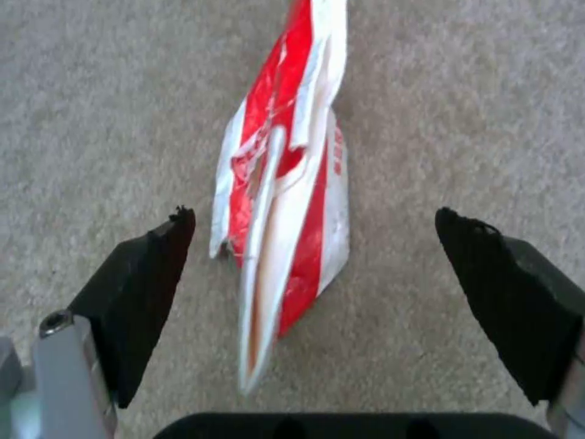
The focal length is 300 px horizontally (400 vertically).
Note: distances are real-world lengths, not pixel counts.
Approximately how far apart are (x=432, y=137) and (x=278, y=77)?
4.65 inches

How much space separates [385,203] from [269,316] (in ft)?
0.382

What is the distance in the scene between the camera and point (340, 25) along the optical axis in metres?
0.131

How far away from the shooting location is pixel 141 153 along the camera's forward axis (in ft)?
0.607

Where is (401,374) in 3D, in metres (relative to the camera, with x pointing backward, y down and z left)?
(-0.164, 0.064, -0.060)

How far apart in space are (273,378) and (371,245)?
0.082m

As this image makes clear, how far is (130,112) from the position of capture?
0.192 meters

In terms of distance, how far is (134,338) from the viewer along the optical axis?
83 millimetres

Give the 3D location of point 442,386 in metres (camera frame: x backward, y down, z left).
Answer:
(-0.163, 0.069, -0.082)

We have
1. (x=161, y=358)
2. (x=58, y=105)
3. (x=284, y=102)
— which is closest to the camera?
(x=284, y=102)

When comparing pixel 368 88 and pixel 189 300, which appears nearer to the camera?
pixel 189 300

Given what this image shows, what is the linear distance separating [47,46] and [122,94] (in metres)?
0.062

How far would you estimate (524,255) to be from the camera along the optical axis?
8.7 cm

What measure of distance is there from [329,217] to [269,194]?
7.5 centimetres

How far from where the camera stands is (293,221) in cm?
10.5

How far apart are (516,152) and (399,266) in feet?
0.328

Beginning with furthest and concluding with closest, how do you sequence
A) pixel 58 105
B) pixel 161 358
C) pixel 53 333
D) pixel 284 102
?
pixel 58 105 > pixel 161 358 > pixel 284 102 > pixel 53 333

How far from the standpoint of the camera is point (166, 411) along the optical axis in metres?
0.150

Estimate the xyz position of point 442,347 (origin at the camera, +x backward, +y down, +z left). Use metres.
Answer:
(-0.168, 0.054, -0.085)

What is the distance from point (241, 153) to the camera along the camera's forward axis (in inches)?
6.42

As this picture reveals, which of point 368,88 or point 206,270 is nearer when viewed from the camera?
point 206,270

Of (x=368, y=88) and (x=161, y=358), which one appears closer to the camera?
(x=161, y=358)

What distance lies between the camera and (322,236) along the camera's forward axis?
0.170 metres
